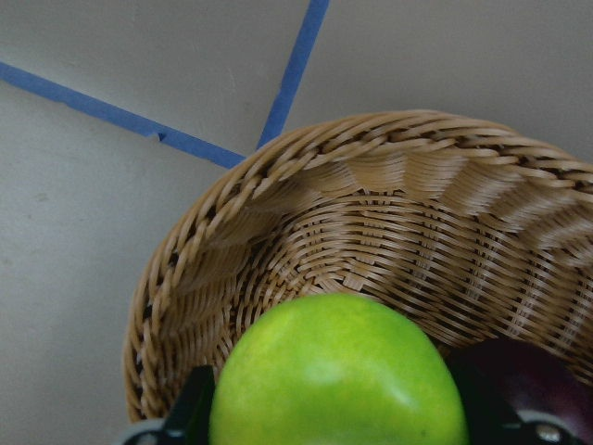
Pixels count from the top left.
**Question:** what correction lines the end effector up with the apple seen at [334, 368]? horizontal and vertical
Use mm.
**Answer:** Right by 0 millimetres, up by 11 millimetres.

